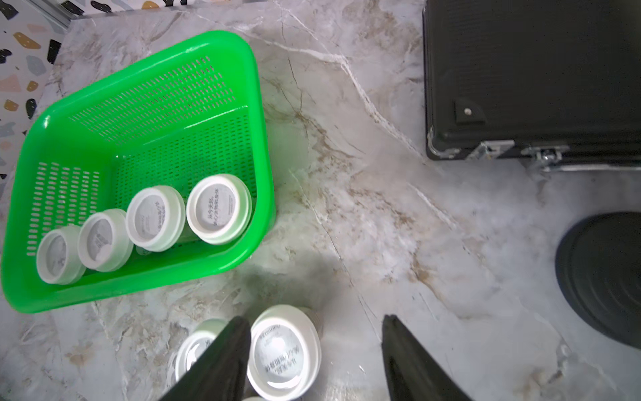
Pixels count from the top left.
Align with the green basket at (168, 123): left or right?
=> It's left for the green basket at (168, 123).
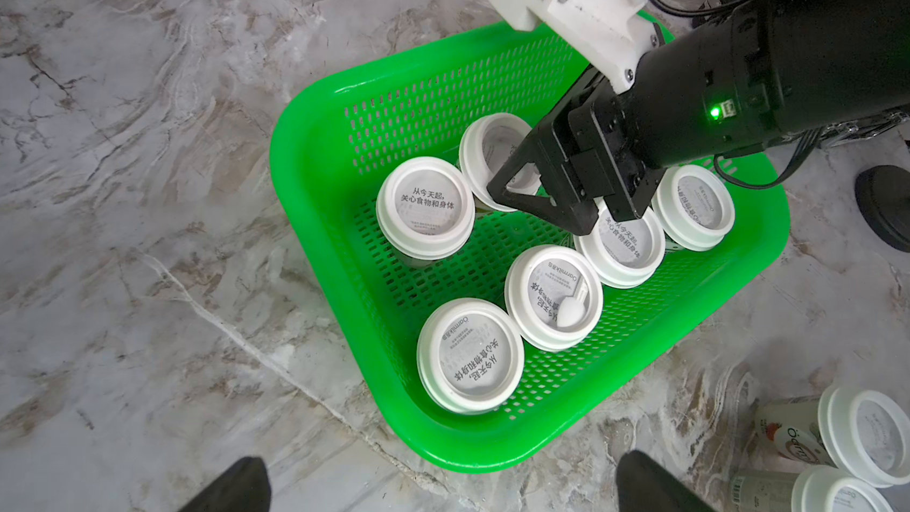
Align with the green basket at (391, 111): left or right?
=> It's left for the green basket at (391, 111).
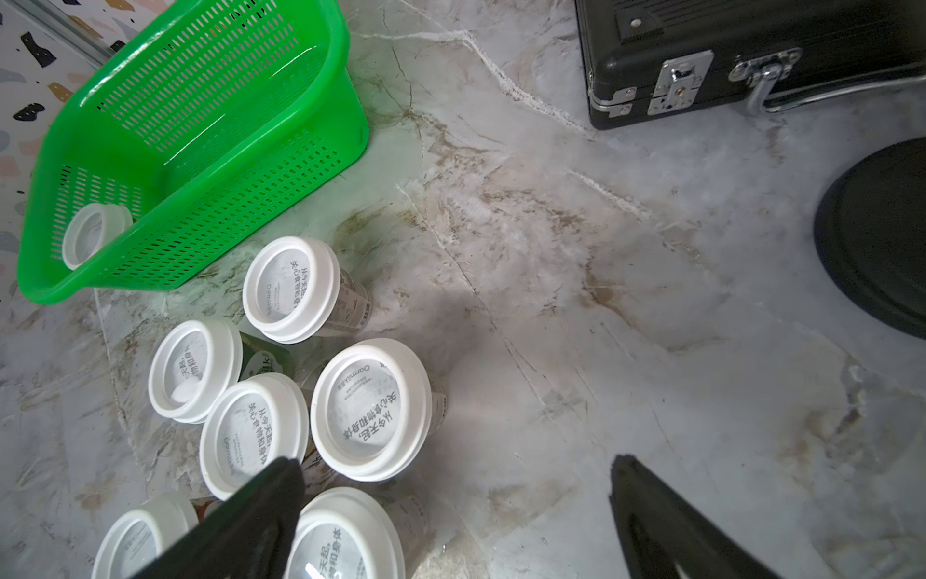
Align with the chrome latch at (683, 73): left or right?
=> It's right for the chrome latch at (683, 73).
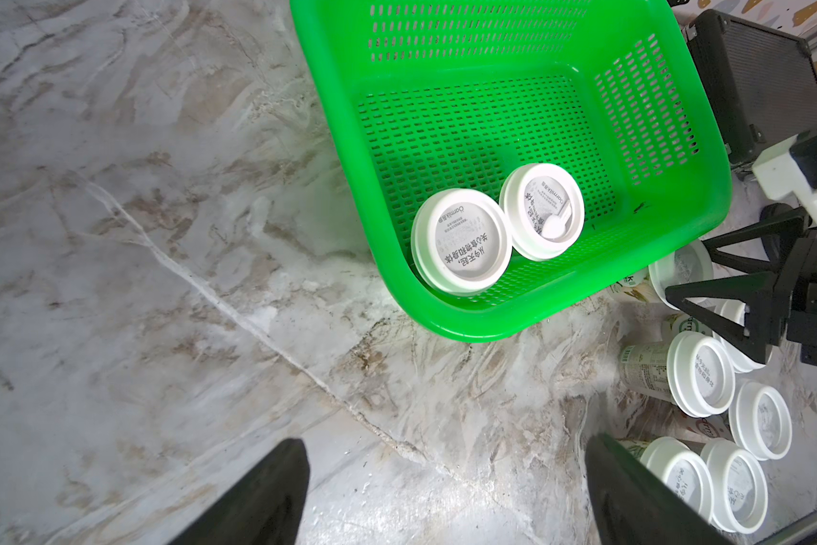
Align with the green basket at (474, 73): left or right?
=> It's right for the green basket at (474, 73).
